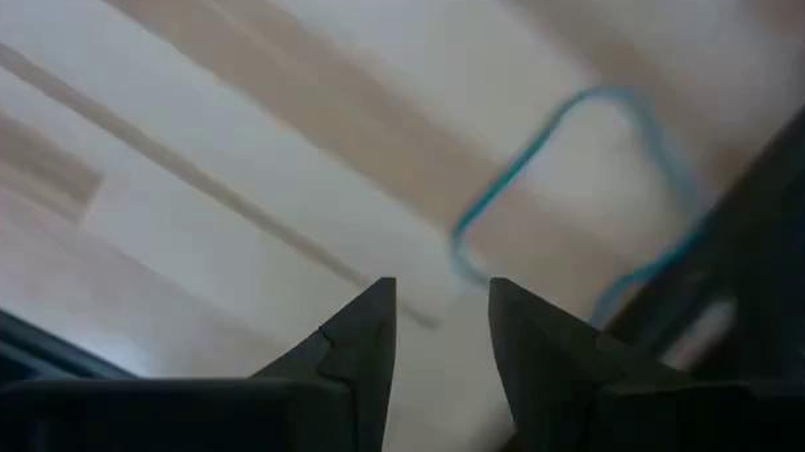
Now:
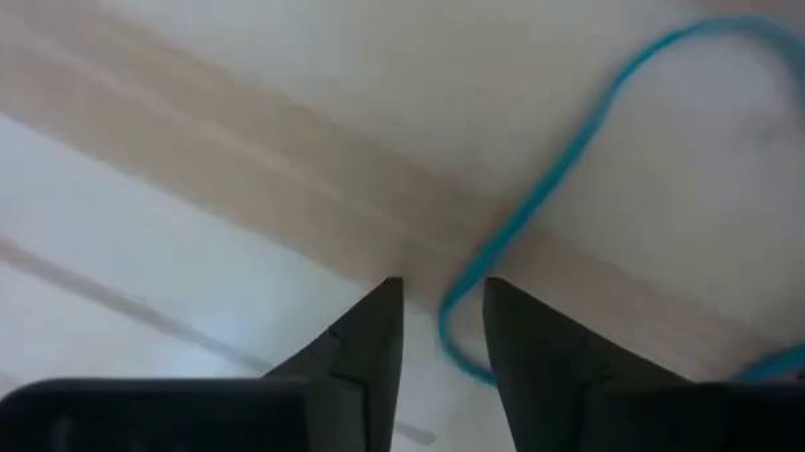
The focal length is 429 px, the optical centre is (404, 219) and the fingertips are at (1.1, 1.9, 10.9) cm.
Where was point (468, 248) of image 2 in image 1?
[475, 190]
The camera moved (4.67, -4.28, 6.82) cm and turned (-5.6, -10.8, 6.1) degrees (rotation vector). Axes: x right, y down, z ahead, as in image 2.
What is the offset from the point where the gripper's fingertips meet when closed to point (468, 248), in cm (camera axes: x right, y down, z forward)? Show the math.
Same point in image 1: (475, 190)
Lens distortion: small
Corrected for the turn = (475, 190) rotated by (5.6, 10.8, -6.1) degrees = (557, 132)
Shift in y = 132 - 248 = -116 px
Pixels from centre = 132 - 219 = -87 px
Depth = (focal length · move down - pixels from centre · move ahead) / shift = (429 · (-4.28) - (-87) · 6.82) / (-116) = (-1836.12 - (-593.34)) / (-116) = -1242.78 / (-116) = 10.7 cm
Right of the camera = (x - centre x) · depth / focal length = (468 - 404) · 10.7 / 429 = 1.6 cm
Down from the camera = (y - centre y) · depth / focal length = (248 - 219) · 10.7 / 429 = 0.7 cm
From the fingertips = (right, down, depth) - fingertips = (1.6, 0.7, 10.7) - (1.1, 1.9, 10.9) = (0.5, -1.2, -0.2) cm
Is that point where the fingertips would close? maybe
